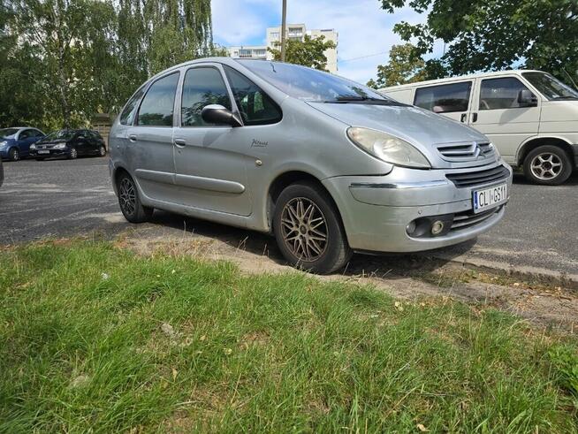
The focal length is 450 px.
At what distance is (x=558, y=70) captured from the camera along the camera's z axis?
1030 cm

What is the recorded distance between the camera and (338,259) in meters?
3.11

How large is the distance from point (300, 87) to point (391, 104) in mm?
796

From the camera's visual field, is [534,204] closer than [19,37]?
Yes

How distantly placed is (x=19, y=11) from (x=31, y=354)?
29462 millimetres

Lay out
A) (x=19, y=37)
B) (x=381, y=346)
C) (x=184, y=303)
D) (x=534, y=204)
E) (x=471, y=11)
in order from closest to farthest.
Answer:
(x=381, y=346), (x=184, y=303), (x=534, y=204), (x=471, y=11), (x=19, y=37)

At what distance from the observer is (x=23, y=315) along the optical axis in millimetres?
2289

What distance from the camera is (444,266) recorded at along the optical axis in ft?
11.5

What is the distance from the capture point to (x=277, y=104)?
11.2 feet

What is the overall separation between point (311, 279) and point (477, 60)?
10.7m

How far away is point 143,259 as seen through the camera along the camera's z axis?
3.29 m

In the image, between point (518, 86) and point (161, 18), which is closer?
point (518, 86)

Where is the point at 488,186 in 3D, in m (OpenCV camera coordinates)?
(1.41, -0.21, 3.21)

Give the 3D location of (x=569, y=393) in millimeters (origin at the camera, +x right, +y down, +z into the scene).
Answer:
(1087, 685, 1750)

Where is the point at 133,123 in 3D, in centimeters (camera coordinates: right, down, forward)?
(-171, -103, 497)

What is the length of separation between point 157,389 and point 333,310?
985 mm

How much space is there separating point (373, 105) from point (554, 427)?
2.61 m

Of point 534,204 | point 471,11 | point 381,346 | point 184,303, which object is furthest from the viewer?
point 471,11

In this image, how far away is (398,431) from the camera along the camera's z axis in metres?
1.50

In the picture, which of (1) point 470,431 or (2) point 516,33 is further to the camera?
(2) point 516,33

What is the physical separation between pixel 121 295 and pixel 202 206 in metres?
1.71

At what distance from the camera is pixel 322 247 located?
10.6ft

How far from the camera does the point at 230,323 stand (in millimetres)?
2203
